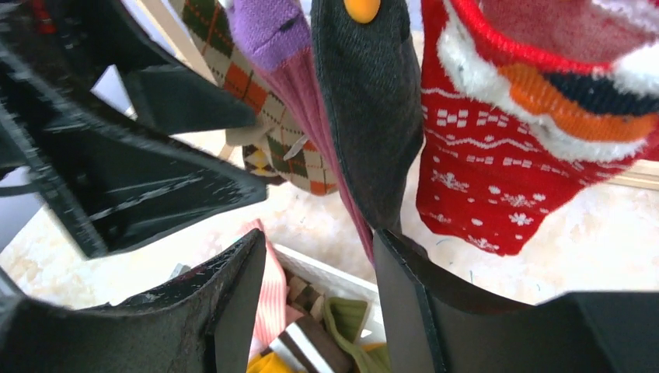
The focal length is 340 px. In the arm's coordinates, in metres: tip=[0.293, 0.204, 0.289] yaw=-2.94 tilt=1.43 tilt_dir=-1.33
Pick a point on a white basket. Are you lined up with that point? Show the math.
White basket: at (353, 285)
Going straight down, the gripper lands at: (387, 332)
Gap right in the image ≈ -0.025 m
Gap up in the image ≈ 0.039 m
Image right, in the arm's axes = (cos(yaw), sin(yaw)) = (cos(-2.94), sin(-2.94)) = (-0.980, -0.200)
Image up, in the arm's axes = (-sin(yaw), cos(yaw)) = (0.200, -0.980)
Move = gap right × image right + gap up × image up = -0.025 × (-0.980, -0.200) + 0.039 × (0.200, -0.980) = (0.032, -0.033) m
Goal = tip + move = (0.293, 0.204) + (0.032, -0.033) = (0.325, 0.171) m
Distance to move = √(0.032² + (-0.033)²) = 0.046 m
Lined up (within 0.02 m)? 0.046 ≥ 0.02, so no
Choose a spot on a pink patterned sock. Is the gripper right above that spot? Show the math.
Pink patterned sock: at (270, 310)
Going straight down, the gripper lands at: (387, 332)
Gap right in the image ≈ -0.106 m
Gap up in the image ≈ 0.014 m
Image right, in the arm's axes = (cos(yaw), sin(yaw)) = (cos(-2.94), sin(-2.94)) = (-0.980, -0.200)
Image up, in the arm's axes = (-sin(yaw), cos(yaw)) = (0.200, -0.980)
Move = gap right × image right + gap up × image up = -0.106 × (-0.980, -0.200) + 0.014 × (0.200, -0.980) = (0.107, 0.007) m
Goal = tip + move = (0.293, 0.204) + (0.107, 0.007) = (0.400, 0.211) m
Distance to move = √(0.107² + 0.007²) = 0.107 m
Lined up (within 0.02 m)? 0.107 ≥ 0.02, so no
